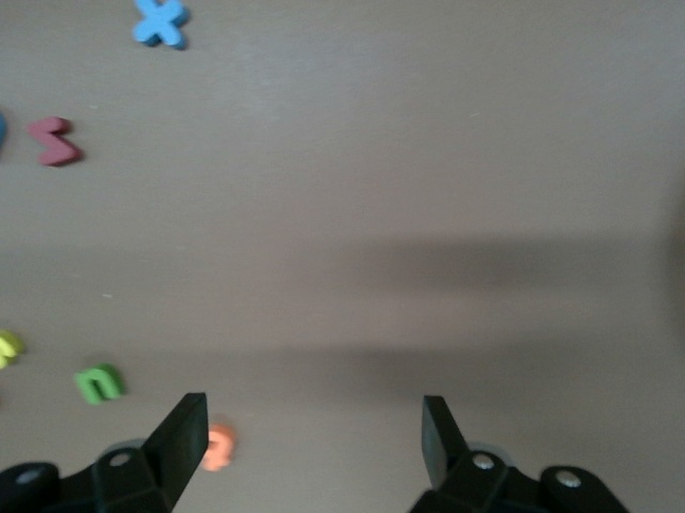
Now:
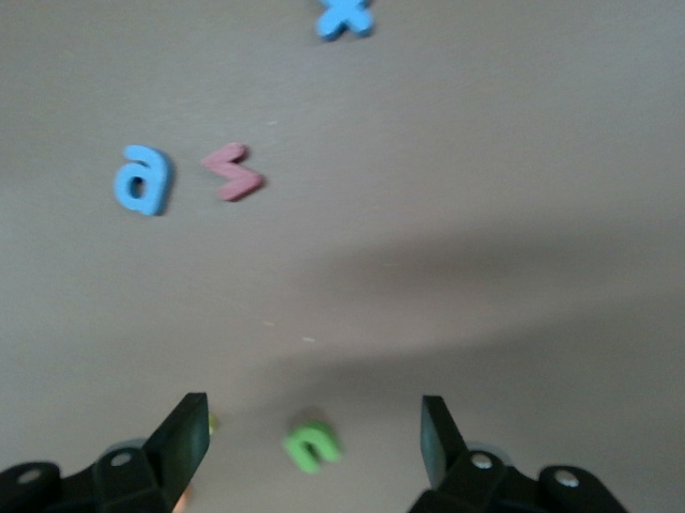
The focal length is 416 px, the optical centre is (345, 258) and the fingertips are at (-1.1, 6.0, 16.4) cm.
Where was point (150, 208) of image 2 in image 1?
out of view
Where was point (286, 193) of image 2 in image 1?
[103, 169]
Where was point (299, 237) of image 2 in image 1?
[108, 209]
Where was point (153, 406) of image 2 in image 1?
out of view
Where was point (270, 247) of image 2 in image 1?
[82, 212]
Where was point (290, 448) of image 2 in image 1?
[78, 382]
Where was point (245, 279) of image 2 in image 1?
[59, 235]
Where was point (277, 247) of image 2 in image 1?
[89, 214]
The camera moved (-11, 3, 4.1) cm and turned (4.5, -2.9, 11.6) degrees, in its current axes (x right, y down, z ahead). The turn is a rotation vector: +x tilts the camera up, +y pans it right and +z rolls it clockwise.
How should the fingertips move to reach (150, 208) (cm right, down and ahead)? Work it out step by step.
Match in image 1: out of view, so can't triangulate
Depth by eye ≈ 21.3 cm
Right of the camera = (x - centre x) * depth / focal length = (150 - 345) * 21.3 / 416 = -10.0 cm
Down from the camera = (y - centre y) * depth / focal length = (208 - 258) * 21.3 / 416 = -2.6 cm
Offset = (right, down, depth) - fingertips = (-10.0, -2.6, 21.3) - (-1.1, 6.0, 16.4) = (-8.9, -8.6, 4.9) cm
Between the fingers? no
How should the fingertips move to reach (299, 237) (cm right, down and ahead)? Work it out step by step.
Match in image 1: (108, 209)
Lens distortion: small
Corrected for the turn = (108, 209) rotated by (-4.5, 2.9, -11.6) degrees = (134, 288)
Shift in x = 134 - 299 = -165 px
Pixels from centre = 134 - 345 = -211 px
Depth = (focal length * move right - pixels from centre * move ahead) / shift = (416 * (-11) - (-211) * 4.1) / (-165) = (-4576 - (-865.1)) / (-165) = -3710.9 / (-165) = 22.5 cm
Right of the camera = (x - centre x) * depth / focal length = (299 - 345) * 22.5 / 416 = -2.5 cm
Down from the camera = (y - centre y) * depth / focal length = (237 - 258) * 22.5 / 416 = -1.1 cm
Offset = (right, down, depth) - fingertips = (-2.5, -1.1, 22.5) - (-1.1, 6.0, 16.4) = (-1.4, -7.1, 6.1) cm
Between the fingers? no
